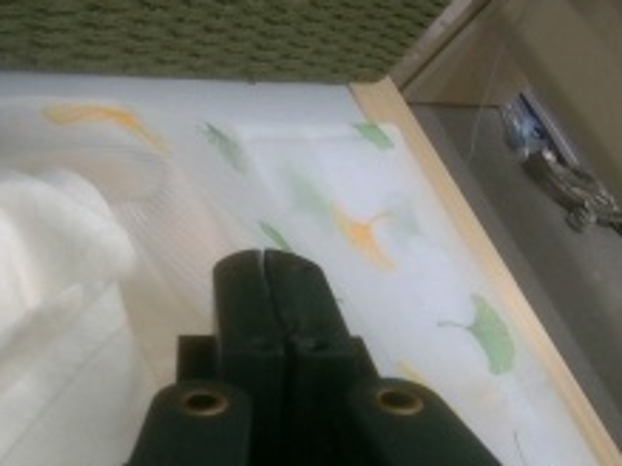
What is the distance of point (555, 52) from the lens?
1615 millimetres

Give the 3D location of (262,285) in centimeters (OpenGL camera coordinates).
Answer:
(-0.8, -0.9, -10.4)

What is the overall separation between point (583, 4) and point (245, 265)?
1647 mm

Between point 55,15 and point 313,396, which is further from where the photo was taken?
point 55,15

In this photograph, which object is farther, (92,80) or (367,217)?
(367,217)

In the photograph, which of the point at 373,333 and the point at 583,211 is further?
the point at 583,211

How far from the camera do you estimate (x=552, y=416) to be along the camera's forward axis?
16.61 inches

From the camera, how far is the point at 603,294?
2073mm

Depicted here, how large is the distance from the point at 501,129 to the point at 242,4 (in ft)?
6.605

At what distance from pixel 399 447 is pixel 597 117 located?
165.9 centimetres

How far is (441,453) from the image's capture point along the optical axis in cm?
6.3

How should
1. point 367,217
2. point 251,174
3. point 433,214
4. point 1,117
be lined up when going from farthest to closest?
1. point 433,214
2. point 367,217
3. point 251,174
4. point 1,117

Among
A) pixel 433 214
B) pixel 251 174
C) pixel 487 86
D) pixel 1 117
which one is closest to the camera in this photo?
pixel 1 117

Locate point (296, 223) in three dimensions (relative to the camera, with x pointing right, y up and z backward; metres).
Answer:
(-0.010, 0.006, -0.378)

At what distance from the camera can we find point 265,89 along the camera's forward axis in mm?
428

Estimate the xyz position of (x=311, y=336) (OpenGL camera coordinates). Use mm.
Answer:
(0, -14, -85)

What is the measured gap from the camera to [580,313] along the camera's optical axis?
6.409ft

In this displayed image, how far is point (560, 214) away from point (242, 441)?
2276mm

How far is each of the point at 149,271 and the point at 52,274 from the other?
89mm

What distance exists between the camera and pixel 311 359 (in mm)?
80

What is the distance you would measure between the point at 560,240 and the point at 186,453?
2.192 m

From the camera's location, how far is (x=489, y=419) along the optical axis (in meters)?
0.386

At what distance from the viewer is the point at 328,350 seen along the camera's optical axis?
0.268 ft
